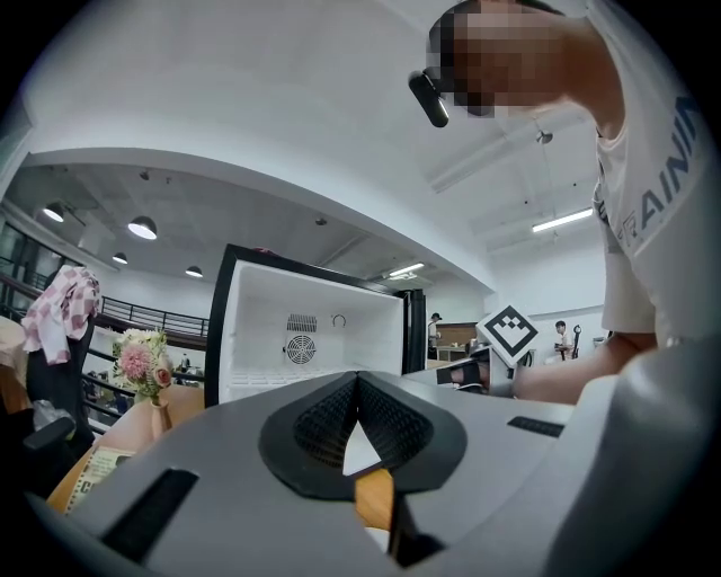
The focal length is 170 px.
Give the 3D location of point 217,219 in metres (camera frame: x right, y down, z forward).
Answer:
(-2.559, -1.309, 2.500)

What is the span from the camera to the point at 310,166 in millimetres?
1301

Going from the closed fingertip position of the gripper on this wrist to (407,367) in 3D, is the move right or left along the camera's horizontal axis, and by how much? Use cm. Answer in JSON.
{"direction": "right", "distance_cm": 11.7}

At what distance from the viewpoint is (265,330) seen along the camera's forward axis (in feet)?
1.351

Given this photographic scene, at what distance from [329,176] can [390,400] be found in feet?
5.737

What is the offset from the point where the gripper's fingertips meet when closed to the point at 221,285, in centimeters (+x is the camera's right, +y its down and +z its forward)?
(-19.9, -5.9, 9.4)

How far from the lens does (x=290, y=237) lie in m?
3.267

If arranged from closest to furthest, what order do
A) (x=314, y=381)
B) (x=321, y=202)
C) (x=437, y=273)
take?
(x=314, y=381)
(x=321, y=202)
(x=437, y=273)

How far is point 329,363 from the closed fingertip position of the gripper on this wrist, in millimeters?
440

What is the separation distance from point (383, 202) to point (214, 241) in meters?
3.741

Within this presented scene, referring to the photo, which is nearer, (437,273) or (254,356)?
(254,356)

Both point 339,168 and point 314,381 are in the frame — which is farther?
point 339,168

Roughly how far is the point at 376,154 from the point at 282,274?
236.7 centimetres

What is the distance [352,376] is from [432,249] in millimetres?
2371

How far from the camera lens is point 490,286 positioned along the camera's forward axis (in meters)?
3.477

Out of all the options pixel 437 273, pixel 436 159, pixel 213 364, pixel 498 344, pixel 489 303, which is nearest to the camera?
pixel 498 344

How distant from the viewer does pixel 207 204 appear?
83.59 inches

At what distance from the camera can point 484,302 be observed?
3.754m

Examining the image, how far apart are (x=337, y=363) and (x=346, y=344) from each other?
0.068m

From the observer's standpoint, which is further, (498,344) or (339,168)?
(339,168)

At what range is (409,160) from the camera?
2166 mm

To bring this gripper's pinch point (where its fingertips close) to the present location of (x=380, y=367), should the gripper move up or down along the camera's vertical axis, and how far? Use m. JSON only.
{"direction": "down", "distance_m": 0.158}

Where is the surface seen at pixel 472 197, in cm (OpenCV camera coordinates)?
(206.3, -164.0, 246.6)

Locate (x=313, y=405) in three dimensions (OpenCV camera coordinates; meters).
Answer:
(-0.019, 0.052, 0.067)

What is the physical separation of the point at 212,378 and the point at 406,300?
422mm

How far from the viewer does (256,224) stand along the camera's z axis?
9.176 ft

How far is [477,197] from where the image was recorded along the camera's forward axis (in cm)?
243.8
